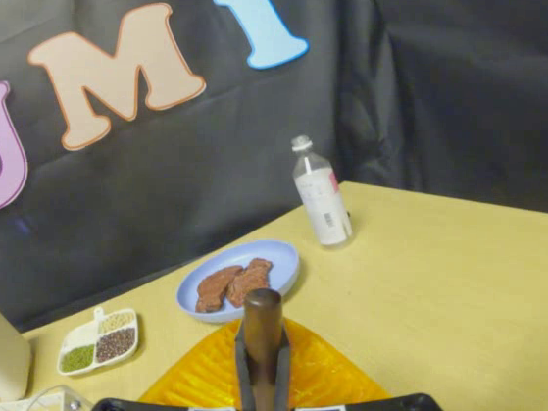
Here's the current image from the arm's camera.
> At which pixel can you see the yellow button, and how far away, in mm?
not visible
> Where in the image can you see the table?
(493, 303)
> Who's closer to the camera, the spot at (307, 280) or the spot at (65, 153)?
the spot at (307, 280)
